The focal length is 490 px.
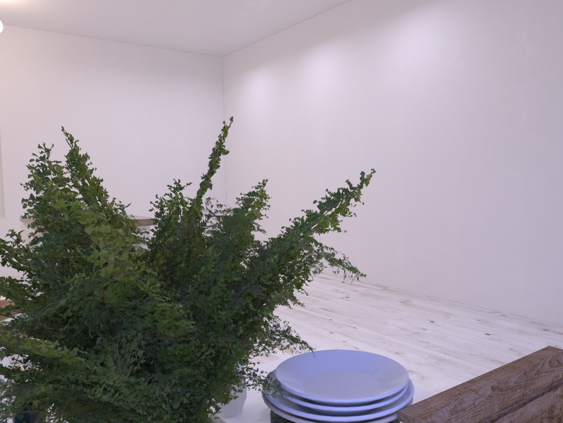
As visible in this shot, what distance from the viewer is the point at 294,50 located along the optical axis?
231 inches

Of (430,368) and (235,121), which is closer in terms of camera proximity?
(430,368)

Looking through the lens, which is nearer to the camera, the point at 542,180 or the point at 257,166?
the point at 542,180

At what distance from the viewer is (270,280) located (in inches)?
20.8

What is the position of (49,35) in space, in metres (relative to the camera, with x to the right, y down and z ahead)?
(-2.81, -2.13, 5.91)

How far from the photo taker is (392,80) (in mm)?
4663

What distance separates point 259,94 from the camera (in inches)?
258

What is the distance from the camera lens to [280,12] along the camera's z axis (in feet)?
17.7

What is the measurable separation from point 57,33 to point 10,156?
1602 millimetres

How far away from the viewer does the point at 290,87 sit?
5.98m

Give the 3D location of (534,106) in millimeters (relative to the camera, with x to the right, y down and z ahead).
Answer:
(1863, -775, 3588)

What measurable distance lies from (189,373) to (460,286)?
4.06m

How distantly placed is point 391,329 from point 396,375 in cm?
312

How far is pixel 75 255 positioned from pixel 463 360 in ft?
9.25

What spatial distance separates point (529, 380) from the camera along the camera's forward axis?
56 cm

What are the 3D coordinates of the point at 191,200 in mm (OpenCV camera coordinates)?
(-99, -12, 537)

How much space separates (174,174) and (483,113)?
436 centimetres

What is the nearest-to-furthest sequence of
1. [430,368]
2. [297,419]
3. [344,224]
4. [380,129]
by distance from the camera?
[297,419] → [430,368] → [380,129] → [344,224]

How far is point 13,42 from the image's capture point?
5692 millimetres

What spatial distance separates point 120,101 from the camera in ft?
21.1

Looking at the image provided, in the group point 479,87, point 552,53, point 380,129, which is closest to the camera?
point 552,53

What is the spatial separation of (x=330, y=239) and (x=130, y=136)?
3.06 meters

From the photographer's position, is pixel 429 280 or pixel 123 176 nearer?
pixel 429 280
